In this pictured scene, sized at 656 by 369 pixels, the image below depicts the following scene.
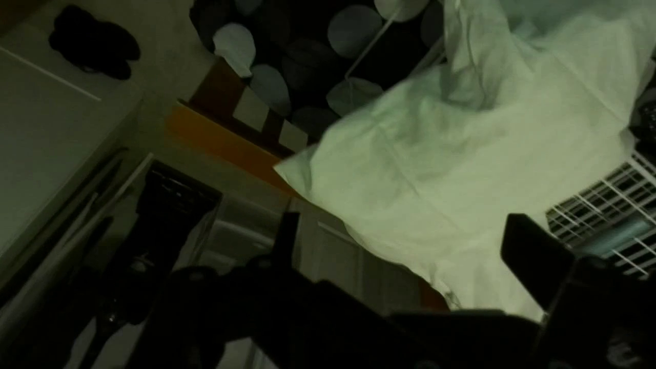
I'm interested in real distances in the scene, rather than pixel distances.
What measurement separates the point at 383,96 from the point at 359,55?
0.30 metres

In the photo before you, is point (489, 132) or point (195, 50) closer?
point (489, 132)

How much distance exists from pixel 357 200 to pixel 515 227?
262mm

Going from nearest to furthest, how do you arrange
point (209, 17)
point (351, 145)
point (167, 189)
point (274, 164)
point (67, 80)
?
point (351, 145)
point (274, 164)
point (209, 17)
point (67, 80)
point (167, 189)

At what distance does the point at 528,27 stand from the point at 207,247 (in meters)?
1.69

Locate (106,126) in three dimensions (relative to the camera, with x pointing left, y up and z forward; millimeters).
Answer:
(828, 222, 1395)

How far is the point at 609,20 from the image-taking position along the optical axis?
31.2 cm

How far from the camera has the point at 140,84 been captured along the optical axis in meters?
1.65

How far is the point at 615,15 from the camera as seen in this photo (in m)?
0.31

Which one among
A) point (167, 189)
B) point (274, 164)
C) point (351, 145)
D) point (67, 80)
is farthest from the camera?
point (167, 189)

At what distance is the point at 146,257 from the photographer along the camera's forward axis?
5.805 ft

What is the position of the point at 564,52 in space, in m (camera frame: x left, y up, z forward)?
(-0.196, 0.112, 0.314)

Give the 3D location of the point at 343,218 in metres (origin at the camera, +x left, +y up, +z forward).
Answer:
(-0.015, -0.037, 0.427)

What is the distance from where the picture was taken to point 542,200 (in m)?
0.37

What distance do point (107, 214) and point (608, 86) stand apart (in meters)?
1.69

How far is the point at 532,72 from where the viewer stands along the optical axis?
0.32 metres

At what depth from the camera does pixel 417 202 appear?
15.14 inches

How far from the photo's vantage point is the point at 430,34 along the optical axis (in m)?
0.64

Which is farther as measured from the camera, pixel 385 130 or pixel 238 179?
pixel 238 179

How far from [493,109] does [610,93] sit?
3.87 inches

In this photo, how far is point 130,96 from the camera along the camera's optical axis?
1.53 m

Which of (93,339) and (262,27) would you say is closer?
(262,27)

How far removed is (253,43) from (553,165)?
0.59 meters
